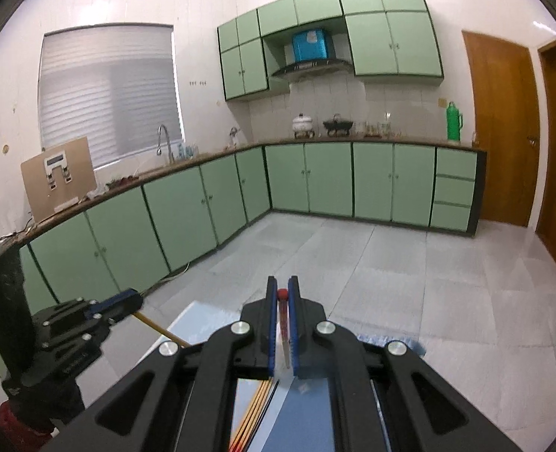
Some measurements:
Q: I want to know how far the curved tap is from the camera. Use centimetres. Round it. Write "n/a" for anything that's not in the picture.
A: 182
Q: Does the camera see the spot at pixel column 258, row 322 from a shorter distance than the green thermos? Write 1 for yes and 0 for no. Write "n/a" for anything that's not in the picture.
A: 1
